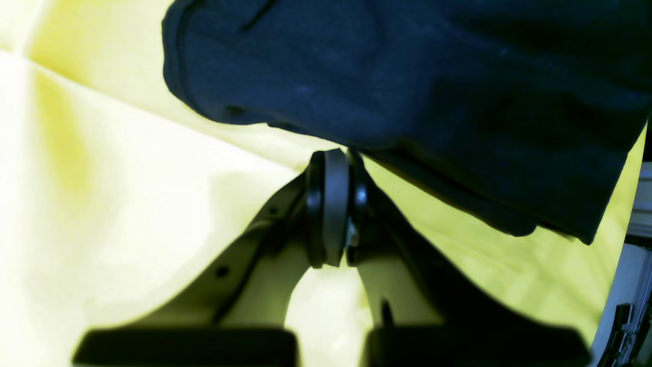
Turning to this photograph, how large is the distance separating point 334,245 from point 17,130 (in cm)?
13.9

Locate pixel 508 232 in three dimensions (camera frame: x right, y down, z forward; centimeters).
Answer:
(11.0, 2.9, 17.1)

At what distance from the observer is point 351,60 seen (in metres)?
0.148

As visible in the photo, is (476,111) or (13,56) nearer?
(13,56)

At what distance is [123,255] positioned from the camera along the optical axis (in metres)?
0.123

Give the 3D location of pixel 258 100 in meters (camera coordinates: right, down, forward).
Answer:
(-0.035, -0.041, 0.131)

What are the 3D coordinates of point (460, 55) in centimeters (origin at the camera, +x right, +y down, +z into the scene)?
(7.5, -7.7, 16.1)

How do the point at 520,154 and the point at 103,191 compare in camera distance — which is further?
the point at 520,154

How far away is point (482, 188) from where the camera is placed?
0.528 feet

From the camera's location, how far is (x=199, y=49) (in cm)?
12.6

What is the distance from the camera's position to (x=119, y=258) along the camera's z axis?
0.123 metres

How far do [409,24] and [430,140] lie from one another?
66 millimetres

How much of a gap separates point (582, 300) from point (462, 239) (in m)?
0.113

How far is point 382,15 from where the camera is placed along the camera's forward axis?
0.151 metres

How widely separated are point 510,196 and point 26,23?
251mm

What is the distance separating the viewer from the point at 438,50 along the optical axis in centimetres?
15.8

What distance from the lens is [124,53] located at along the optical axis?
120 millimetres

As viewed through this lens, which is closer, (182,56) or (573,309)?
(182,56)

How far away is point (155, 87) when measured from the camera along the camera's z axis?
123 mm

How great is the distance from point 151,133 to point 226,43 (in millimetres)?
55

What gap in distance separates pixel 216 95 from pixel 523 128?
0.176 m
